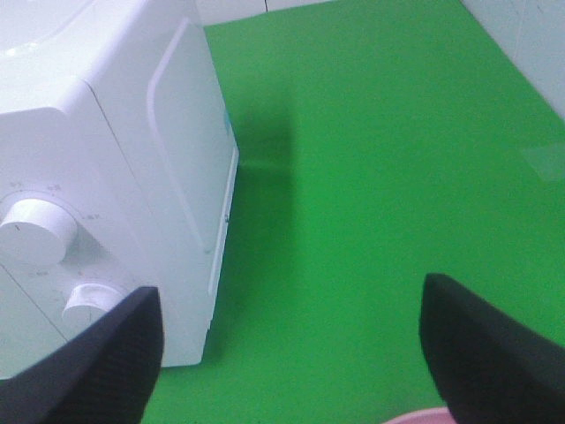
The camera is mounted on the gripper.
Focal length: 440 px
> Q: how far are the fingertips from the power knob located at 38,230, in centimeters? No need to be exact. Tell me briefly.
roughly 17 cm
